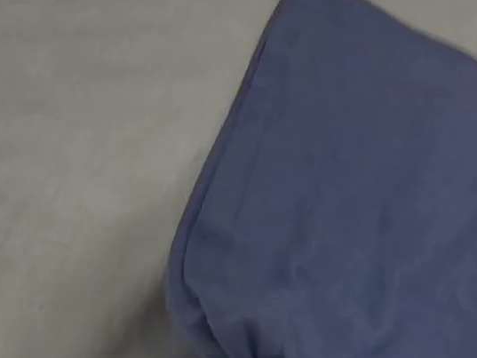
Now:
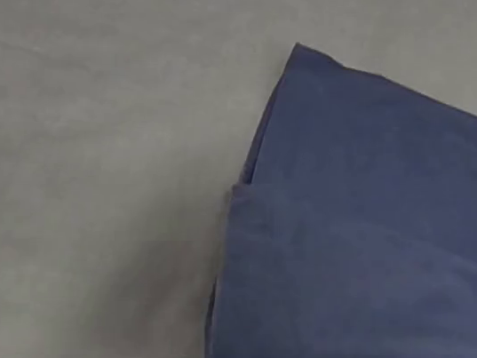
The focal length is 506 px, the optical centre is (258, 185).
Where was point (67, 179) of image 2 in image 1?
[78, 63]
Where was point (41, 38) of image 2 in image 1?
out of view
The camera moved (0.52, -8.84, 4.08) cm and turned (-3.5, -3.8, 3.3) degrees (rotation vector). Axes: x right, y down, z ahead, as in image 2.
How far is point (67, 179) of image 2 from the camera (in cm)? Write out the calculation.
Match in image 1: (78, 63)
Lens distortion: too large to triangulate
Depth ≈ 26.8 cm
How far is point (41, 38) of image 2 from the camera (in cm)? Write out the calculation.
Match in image 1: out of view, so can't triangulate
Depth ≈ 32.2 cm
